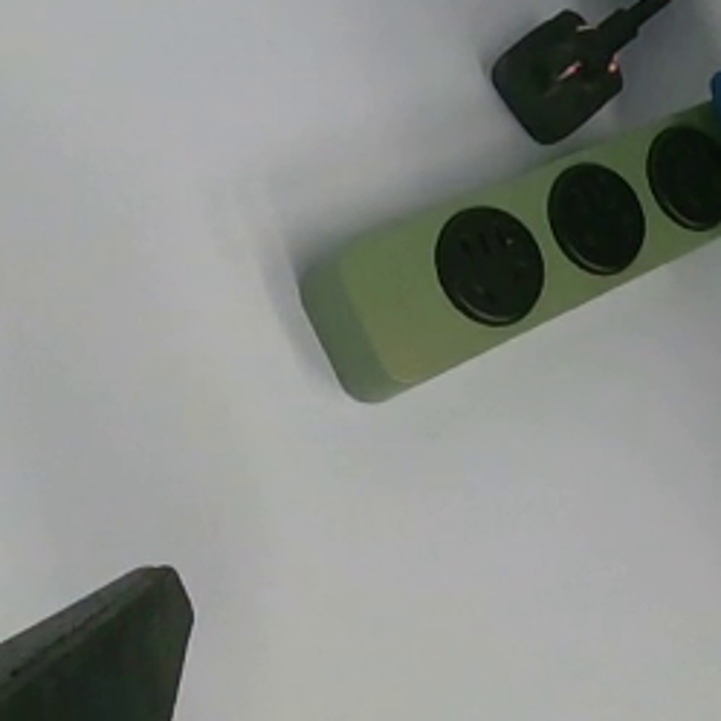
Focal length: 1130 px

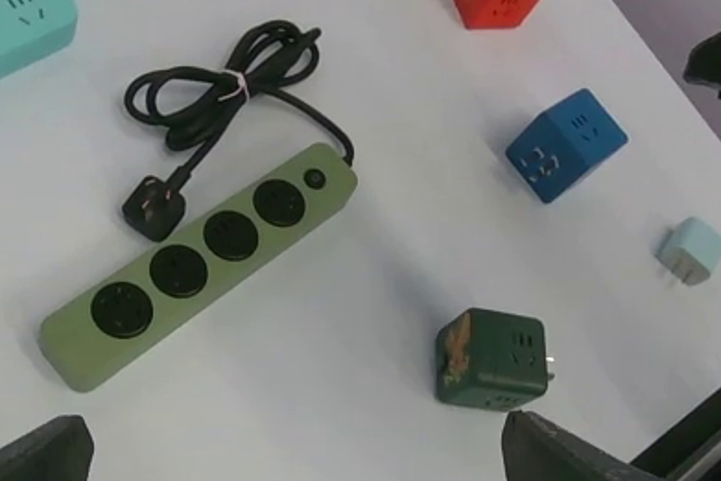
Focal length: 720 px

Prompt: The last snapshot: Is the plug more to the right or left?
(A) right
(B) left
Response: B

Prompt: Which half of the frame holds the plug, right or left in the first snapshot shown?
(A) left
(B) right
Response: B

